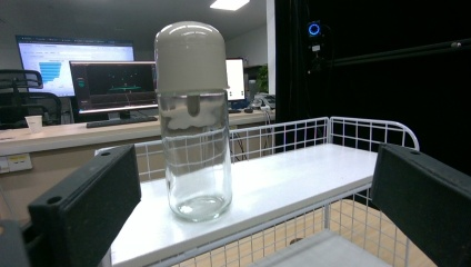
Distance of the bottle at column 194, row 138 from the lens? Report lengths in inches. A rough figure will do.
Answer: Roughly 8 inches from the viewpoint.
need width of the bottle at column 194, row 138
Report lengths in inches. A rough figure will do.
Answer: Around 2 inches, I'd say.
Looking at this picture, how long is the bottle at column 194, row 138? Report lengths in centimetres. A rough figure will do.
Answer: close to 16 centimetres
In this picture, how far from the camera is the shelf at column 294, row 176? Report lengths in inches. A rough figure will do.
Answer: Roughly 12 inches.
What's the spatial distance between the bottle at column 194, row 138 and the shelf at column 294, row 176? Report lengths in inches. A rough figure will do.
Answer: That's roughly 6 inches.
